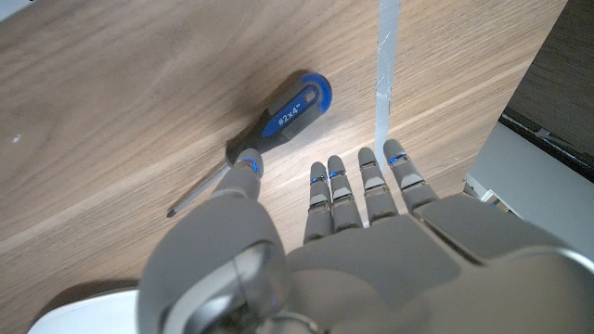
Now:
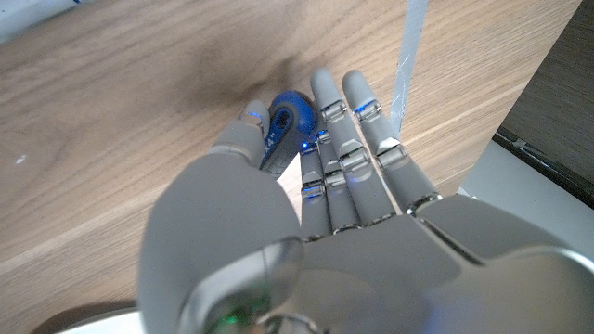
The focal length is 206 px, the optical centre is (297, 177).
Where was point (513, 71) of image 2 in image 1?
[513, 48]
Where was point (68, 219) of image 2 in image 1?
[66, 197]
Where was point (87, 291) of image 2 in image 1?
[93, 268]
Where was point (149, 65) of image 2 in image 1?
[123, 46]
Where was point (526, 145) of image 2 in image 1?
[550, 135]
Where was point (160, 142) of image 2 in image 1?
[142, 123]
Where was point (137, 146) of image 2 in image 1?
[122, 126]
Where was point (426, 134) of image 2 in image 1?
[419, 118]
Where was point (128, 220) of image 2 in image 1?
[122, 199]
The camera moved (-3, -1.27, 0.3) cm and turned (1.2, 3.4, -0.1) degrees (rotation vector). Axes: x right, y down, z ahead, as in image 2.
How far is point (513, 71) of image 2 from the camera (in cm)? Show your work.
Match in image 1: (513, 48)
Lens distortion: small, but non-square pixels can throw off triangulation
Depth ≈ 26.0 cm
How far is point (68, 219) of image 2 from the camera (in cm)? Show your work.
Match in image 1: (66, 197)
Lens distortion: small
With the camera's turn undone = (66, 197) rotated by (-1.2, -3.4, 0.1) degrees = (36, 203)
Shift in x = 36 − 68 = -32 px
Pixels from centre = 36 − 297 = -261 px
Depth = (focal length × move right − pixels from centre × move ahead) / shift = (206 × (-3) − (-261) × 0.3) / (-32) = (-618 − (-78.3)) / (-32) = -539.7 / (-32) = 16.9 cm
